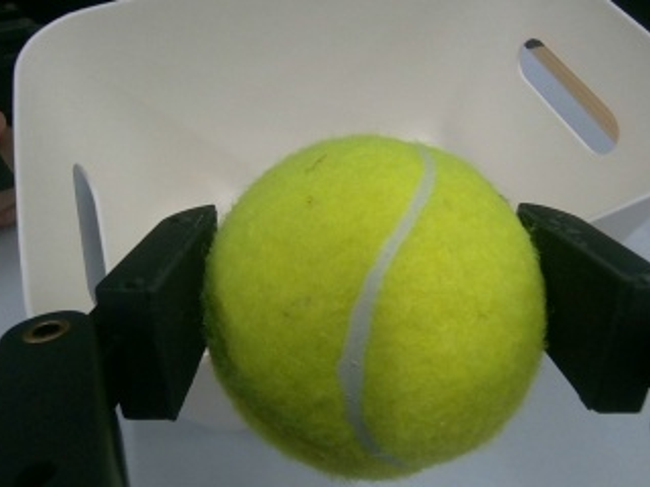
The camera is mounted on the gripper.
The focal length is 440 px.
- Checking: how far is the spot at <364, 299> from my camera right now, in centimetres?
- 7 centimetres
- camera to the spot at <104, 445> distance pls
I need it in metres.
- 0.05 metres
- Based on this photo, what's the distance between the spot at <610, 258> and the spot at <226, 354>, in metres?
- 0.07 metres
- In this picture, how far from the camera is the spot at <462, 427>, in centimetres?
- 7 centimetres
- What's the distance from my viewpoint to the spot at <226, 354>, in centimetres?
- 8 centimetres
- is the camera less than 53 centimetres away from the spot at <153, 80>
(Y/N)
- Y
